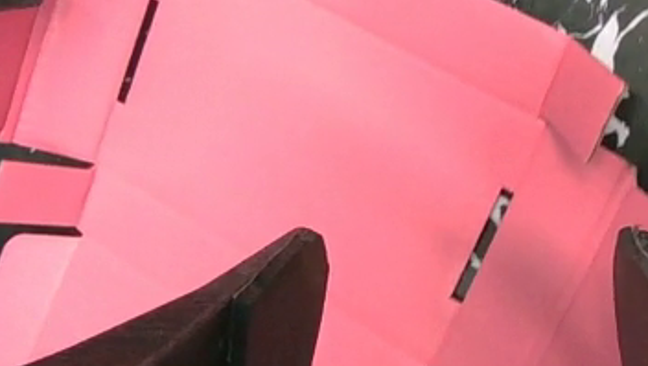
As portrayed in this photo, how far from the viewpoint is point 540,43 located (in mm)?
196

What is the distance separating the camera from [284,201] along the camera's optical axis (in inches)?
9.49

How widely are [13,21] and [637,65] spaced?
0.176 m

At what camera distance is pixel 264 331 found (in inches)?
4.59

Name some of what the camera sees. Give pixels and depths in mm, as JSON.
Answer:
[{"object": "paper box", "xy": [278, 109], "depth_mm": 238}]

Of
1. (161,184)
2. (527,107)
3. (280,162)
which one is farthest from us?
(161,184)

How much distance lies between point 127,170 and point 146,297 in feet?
0.132

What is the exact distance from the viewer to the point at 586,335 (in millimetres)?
191

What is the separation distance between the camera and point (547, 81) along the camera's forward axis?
0.646 feet

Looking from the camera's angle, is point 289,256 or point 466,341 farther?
point 466,341

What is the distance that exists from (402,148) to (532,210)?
1.59 inches

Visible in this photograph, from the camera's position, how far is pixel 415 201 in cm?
22.1

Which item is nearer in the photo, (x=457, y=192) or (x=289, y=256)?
(x=289, y=256)

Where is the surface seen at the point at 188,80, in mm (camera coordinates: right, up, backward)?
(-39, 31, -252)

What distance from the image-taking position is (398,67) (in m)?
0.218

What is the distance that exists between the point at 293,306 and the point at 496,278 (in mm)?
94

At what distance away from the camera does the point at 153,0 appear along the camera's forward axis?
0.834 feet

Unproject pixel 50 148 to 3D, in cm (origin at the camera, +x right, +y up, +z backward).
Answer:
(-8.1, 1.1, -26.9)
